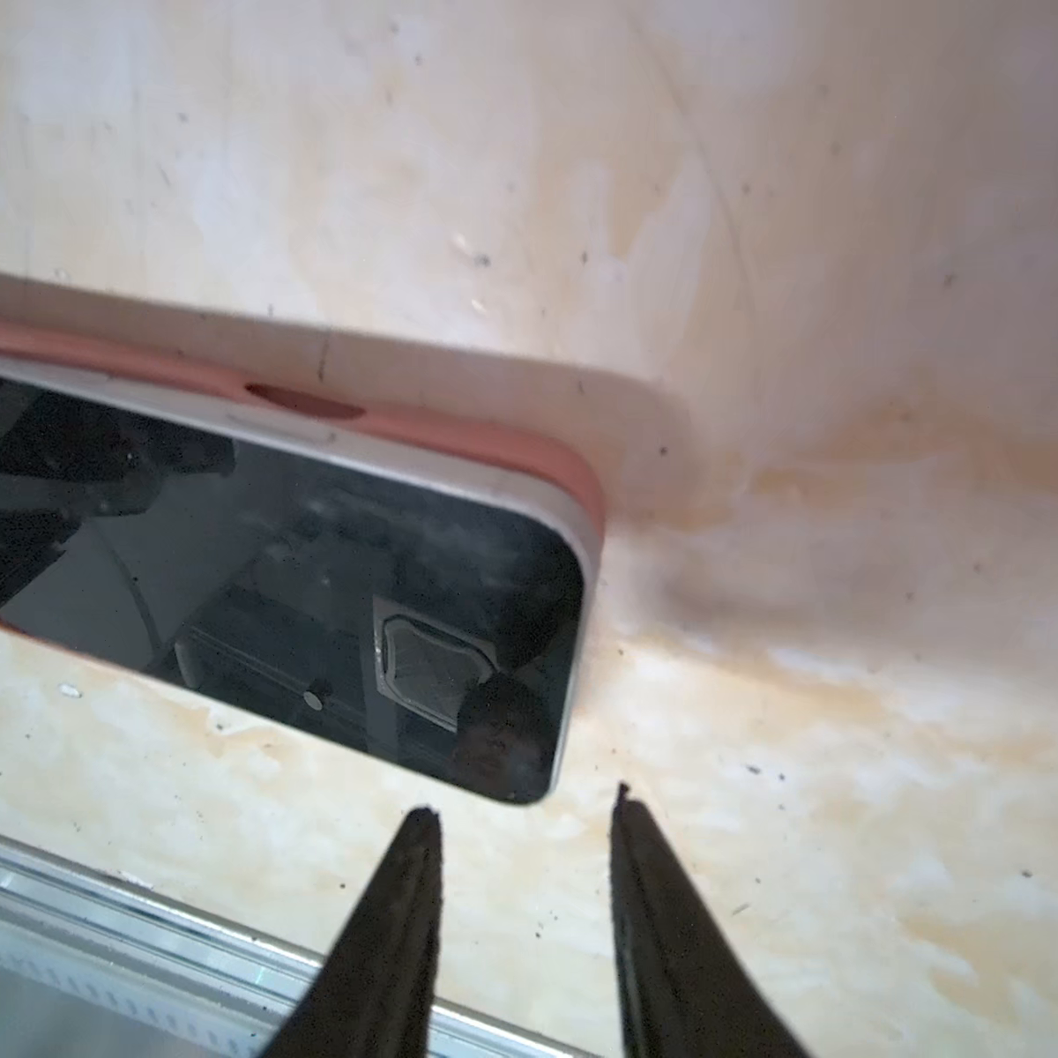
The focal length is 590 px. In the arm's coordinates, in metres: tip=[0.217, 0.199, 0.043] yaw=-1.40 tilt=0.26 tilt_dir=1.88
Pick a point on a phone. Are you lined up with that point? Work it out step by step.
Phone: pixel (311, 556)
Where the gripper would land: (546, 747)
Error right in the image: about -0.042 m
Error up in the image: about 0.035 m
Image right, in the arm's axes = (cos(yaw), sin(yaw)) = (cos(-1.40), sin(-1.40)) = (0.170, -0.985)
Image up, in the arm's axes = (-sin(yaw), cos(yaw)) = (0.985, 0.170)
Move = error right * image right + error up * image up = -0.042 * (0.170, -0.985) + 0.035 * (0.985, 0.170) = (0.027, 0.047) m
Goal = tip + move = (0.217, 0.199) + (0.027, 0.047) = (0.244, 0.246) m
Distance to move = sqrt(0.027^2 + 0.047^2) = 0.054 m
Lined up (within 0.02 m)? 0.054 >= 0.02, so no
